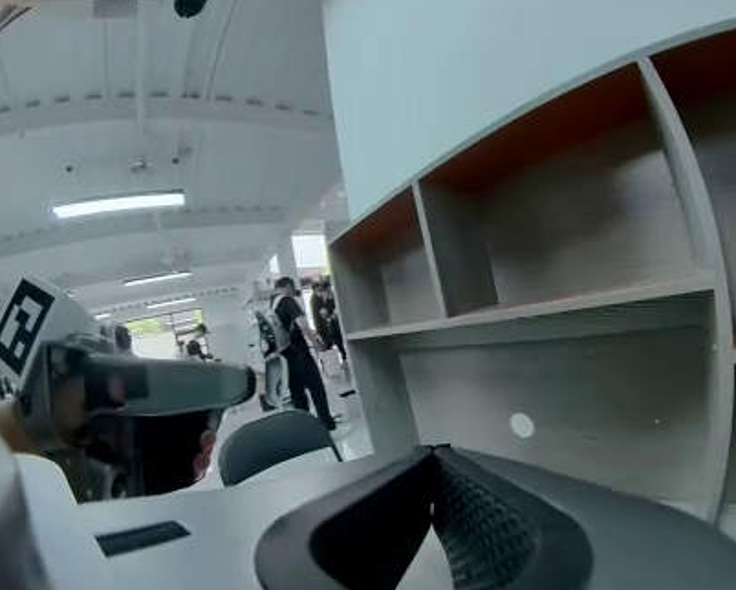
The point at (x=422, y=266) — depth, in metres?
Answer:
0.584
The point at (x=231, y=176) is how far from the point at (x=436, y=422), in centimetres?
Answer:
329.4
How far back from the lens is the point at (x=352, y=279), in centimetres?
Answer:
65.5
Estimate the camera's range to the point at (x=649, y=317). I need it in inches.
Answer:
9.0
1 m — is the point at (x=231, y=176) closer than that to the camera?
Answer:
no
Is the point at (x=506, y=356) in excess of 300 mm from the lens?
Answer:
yes
